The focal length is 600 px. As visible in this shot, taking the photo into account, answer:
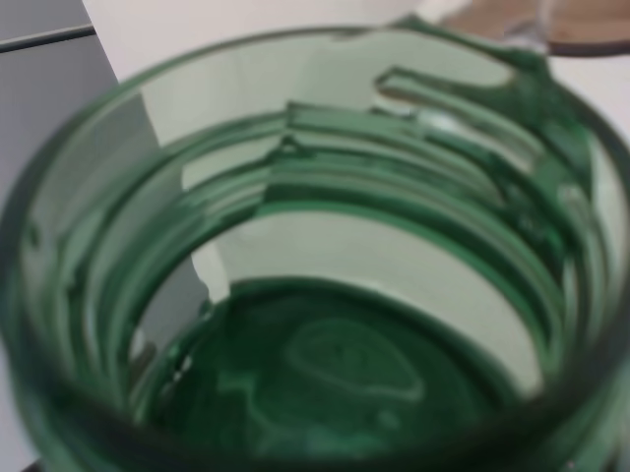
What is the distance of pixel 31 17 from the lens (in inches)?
17.40

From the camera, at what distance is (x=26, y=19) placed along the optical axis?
0.440 meters

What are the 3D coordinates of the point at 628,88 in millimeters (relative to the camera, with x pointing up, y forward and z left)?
(44, 184, -96)

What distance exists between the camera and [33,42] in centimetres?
44.7

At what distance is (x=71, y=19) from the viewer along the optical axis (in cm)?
46.0

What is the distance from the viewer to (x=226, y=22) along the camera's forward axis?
28.0 cm

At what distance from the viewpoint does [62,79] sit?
453 millimetres

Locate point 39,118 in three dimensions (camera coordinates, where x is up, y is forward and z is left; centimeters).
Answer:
(8.3, 44.0, 19.9)

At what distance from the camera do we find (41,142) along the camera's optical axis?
0.439m

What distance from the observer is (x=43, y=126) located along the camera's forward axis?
441 millimetres

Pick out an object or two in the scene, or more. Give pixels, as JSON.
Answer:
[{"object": "slim transparent green-tinted plastic bottle", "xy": [315, 295]}]
